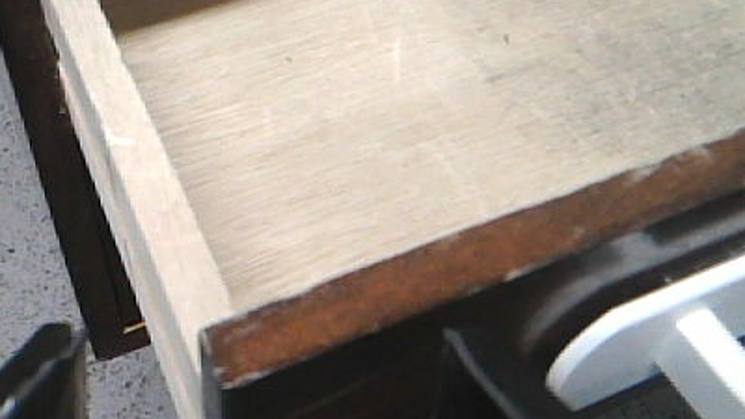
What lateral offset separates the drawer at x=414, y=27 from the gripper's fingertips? Right: 4.5 centimetres
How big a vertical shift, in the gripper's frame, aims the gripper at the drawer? Up: 0.8 centimetres
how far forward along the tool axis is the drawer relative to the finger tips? 15.6 centimetres
